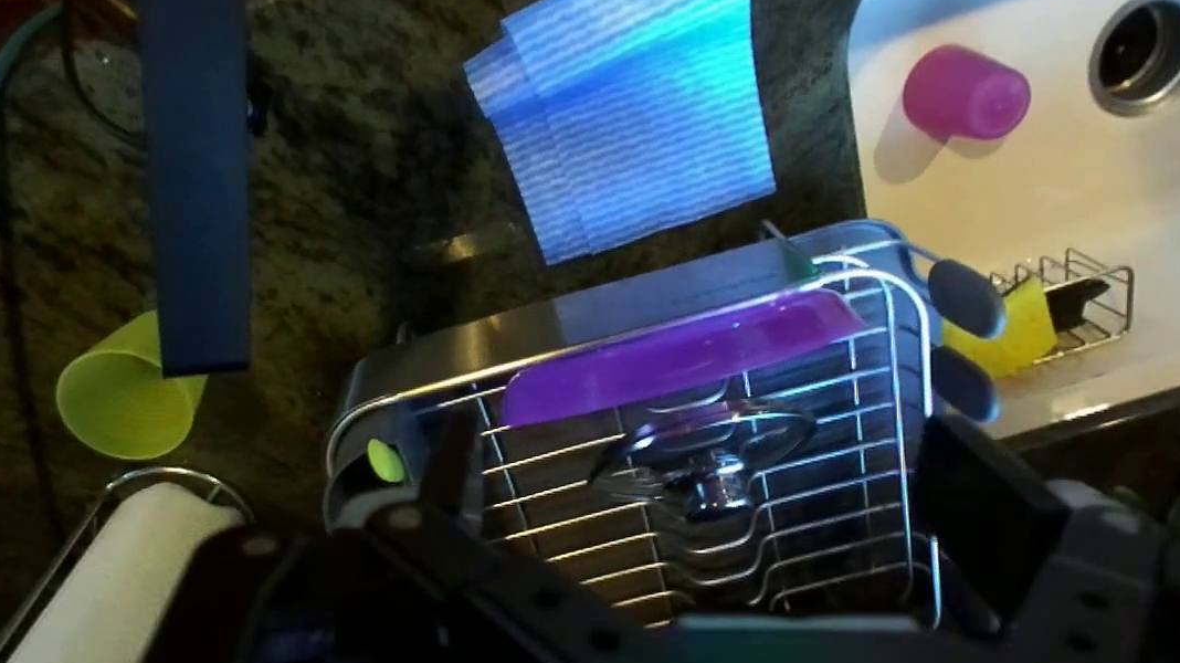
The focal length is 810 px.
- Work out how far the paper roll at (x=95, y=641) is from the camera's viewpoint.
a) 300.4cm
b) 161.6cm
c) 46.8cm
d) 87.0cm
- c) 46.8cm
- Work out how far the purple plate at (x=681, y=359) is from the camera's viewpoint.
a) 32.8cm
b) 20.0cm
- a) 32.8cm
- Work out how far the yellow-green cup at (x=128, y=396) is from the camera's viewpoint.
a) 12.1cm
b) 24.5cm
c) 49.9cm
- c) 49.9cm
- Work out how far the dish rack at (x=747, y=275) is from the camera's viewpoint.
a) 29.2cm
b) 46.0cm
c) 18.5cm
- b) 46.0cm
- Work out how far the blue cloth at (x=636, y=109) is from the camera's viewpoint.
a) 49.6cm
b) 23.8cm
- a) 49.6cm
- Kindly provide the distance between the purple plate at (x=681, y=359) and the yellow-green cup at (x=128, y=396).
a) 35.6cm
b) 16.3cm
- a) 35.6cm
